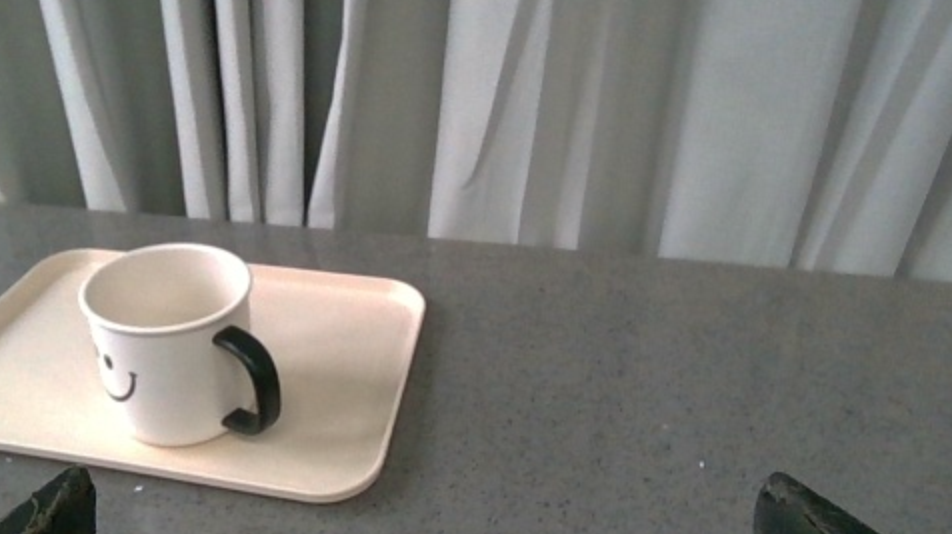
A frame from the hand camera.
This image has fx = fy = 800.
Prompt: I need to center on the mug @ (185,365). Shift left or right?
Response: left

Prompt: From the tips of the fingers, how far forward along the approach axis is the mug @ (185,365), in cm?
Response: approximately 27.1 cm

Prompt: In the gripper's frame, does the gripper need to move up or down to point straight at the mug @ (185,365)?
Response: down

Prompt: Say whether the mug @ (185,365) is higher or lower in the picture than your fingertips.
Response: higher

